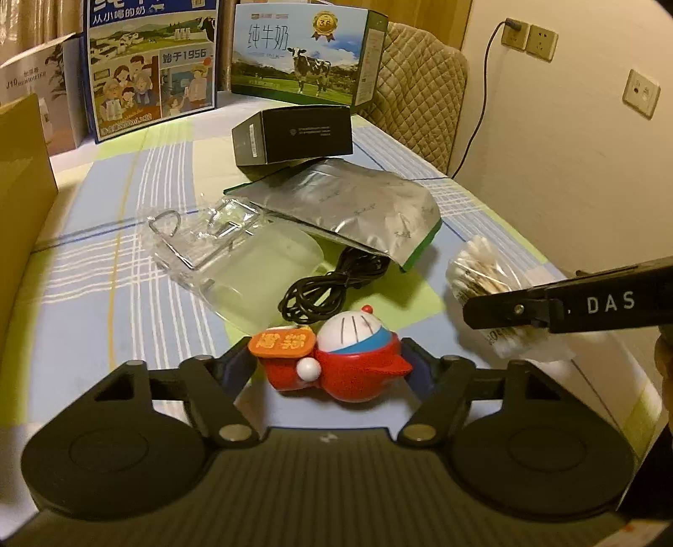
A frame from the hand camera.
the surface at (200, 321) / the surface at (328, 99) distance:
47.0 cm.
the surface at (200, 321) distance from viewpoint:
18.1 cm.
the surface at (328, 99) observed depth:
50.6 cm.
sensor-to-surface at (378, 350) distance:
12.7 cm.
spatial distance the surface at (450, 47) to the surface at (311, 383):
93.1 cm.
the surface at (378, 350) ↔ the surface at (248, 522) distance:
9.7 cm.
